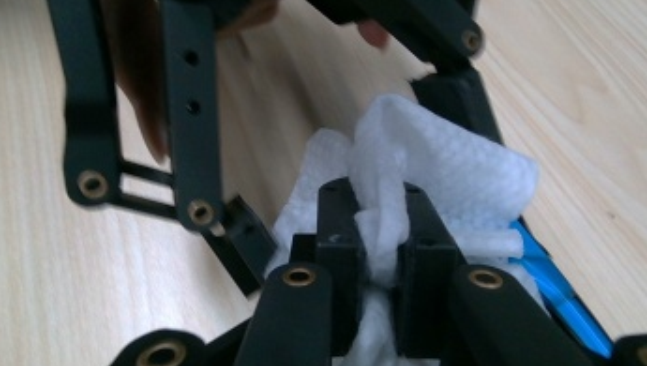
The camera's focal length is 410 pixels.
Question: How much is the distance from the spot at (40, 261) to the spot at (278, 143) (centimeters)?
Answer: 8.8 centimeters

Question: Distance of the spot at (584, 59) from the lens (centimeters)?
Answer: 18.4 centimeters

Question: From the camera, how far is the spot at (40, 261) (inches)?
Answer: 5.1 inches

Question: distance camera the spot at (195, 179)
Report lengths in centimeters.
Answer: 8.8 centimeters

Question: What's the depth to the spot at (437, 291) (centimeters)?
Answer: 6.9 centimeters

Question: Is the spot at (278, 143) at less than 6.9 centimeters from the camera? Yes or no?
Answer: no

